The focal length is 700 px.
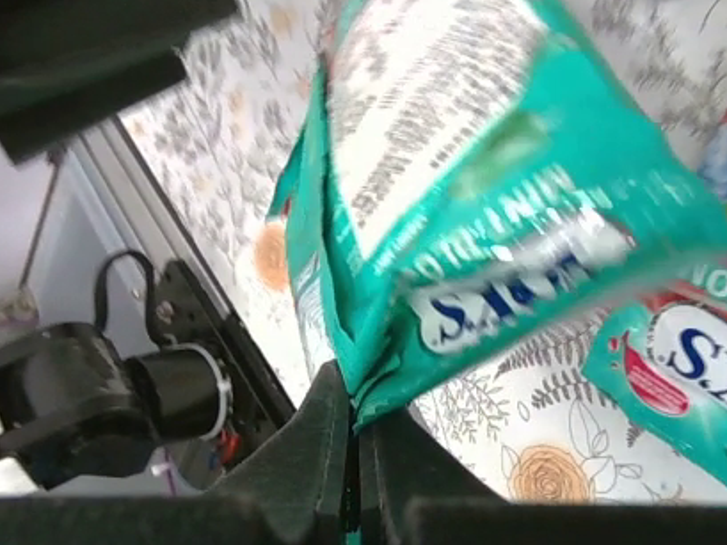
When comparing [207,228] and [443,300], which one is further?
[207,228]

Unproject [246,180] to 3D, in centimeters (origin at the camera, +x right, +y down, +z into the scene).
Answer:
(-7.5, -5.9, 45.1)

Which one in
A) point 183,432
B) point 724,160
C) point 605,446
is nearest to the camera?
point 724,160

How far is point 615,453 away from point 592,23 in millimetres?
176

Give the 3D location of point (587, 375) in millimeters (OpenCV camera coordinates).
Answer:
(93, 43, 289)

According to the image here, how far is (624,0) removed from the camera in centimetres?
27.4

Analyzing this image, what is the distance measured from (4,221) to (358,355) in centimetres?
65.9

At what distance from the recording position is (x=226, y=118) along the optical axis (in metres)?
0.46

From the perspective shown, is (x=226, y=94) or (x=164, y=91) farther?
(x=226, y=94)

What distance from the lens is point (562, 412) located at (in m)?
0.30

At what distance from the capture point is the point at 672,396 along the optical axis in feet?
0.84

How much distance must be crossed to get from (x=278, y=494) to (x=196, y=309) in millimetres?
428

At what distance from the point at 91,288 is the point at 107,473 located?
10.67 inches

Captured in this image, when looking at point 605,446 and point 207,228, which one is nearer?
point 605,446

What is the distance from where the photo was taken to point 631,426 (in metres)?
0.28

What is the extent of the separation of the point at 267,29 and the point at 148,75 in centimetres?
16.0

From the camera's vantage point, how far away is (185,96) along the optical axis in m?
0.49

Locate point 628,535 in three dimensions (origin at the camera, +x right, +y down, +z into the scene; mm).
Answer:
(13, 12, 33)

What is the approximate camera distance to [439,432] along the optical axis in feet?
1.15

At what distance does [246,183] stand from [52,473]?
0.673ft

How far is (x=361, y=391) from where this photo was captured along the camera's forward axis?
4.44 inches

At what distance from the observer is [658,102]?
267mm

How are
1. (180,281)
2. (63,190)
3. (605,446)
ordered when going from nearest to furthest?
(605,446), (180,281), (63,190)
